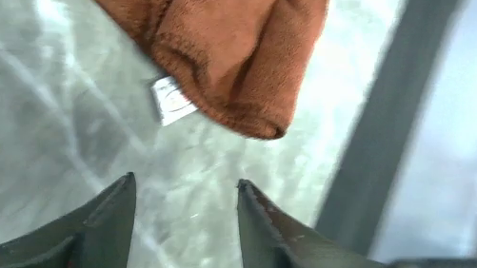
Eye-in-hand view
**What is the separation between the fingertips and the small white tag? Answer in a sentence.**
Distance is 2.8 inches.

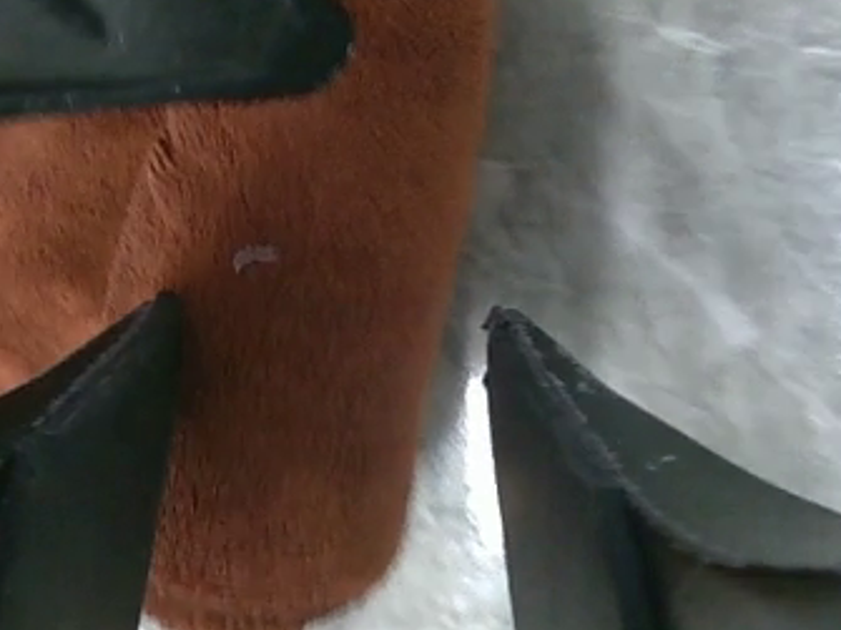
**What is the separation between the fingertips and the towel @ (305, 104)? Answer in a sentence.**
Distance is 1.3 inches.

